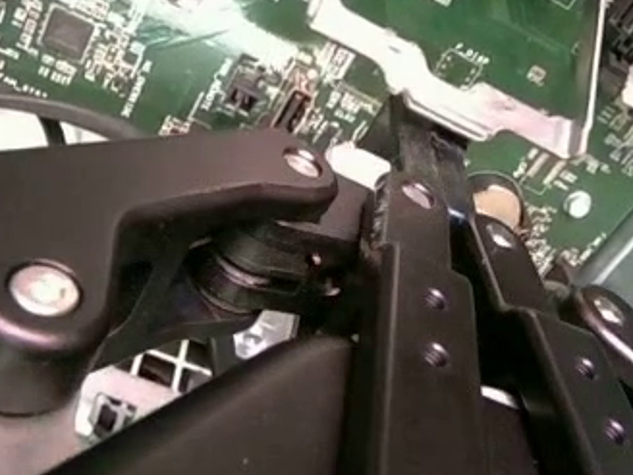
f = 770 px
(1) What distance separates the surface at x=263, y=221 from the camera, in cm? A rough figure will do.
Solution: 11 cm
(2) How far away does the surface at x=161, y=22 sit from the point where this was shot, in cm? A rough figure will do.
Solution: 19 cm
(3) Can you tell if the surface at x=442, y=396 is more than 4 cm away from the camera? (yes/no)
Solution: yes
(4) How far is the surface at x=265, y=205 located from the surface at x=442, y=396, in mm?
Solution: 38 mm
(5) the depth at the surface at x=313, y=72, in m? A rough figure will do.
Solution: 0.20 m
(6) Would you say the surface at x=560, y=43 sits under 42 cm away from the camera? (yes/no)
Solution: yes
